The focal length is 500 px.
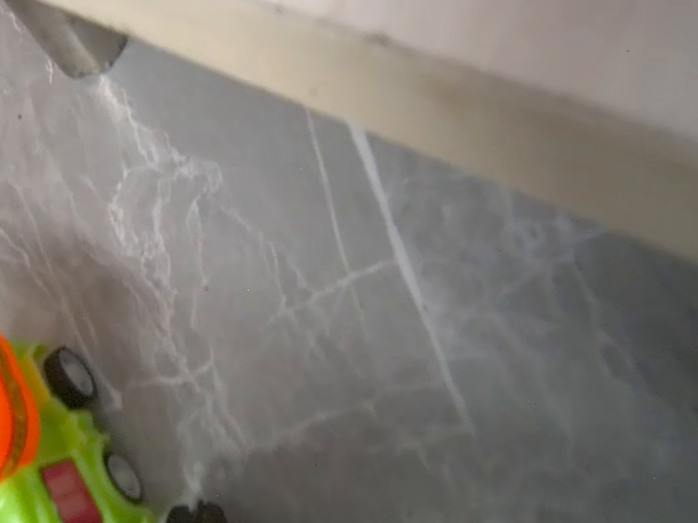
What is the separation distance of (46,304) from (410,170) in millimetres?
88

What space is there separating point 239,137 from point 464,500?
82 millimetres

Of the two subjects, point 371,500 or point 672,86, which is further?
point 371,500

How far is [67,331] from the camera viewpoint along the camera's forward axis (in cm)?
10.5

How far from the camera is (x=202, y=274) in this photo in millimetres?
109

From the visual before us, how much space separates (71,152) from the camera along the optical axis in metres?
0.117

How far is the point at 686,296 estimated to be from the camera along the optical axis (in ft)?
0.360

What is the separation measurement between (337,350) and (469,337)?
24 mm

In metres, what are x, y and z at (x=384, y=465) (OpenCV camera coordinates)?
(0.005, 0.035, 0.101)

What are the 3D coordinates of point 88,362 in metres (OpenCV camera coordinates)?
(-0.058, 0.022, 0.103)

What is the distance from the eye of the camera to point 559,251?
0.111 m

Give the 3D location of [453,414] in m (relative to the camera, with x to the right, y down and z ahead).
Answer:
(0.017, 0.026, 0.104)

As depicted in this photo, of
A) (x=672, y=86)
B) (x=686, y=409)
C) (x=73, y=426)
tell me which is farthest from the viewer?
(x=686, y=409)

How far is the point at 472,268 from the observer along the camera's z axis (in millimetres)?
110

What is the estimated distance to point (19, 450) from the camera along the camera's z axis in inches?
2.84

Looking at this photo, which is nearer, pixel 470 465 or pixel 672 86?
pixel 672 86

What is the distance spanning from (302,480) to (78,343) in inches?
2.21

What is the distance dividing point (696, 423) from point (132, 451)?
10.0 centimetres

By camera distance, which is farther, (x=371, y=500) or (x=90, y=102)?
(x=90, y=102)

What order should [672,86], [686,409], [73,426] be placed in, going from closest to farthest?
[672,86], [73,426], [686,409]

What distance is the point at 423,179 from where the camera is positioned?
11.5 centimetres

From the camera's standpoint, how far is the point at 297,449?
0.332 feet
